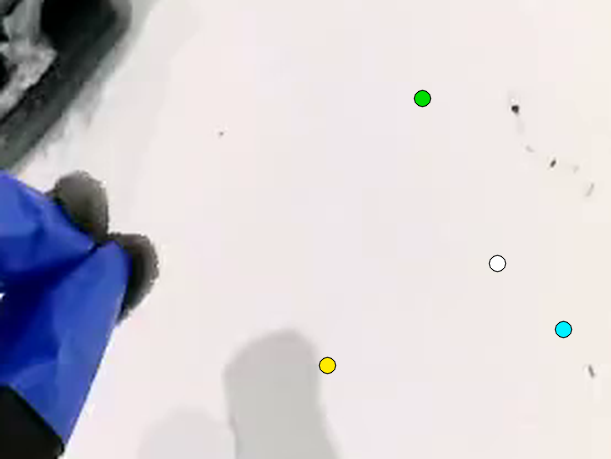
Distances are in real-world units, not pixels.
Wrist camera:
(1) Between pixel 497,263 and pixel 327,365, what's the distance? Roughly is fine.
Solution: about 34 millimeters
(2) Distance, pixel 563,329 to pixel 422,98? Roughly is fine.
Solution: about 49 millimeters
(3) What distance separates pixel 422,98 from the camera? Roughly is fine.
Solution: about 171 millimeters
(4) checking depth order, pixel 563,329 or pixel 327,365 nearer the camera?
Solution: pixel 563,329
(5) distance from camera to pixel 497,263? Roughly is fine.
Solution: about 151 millimeters
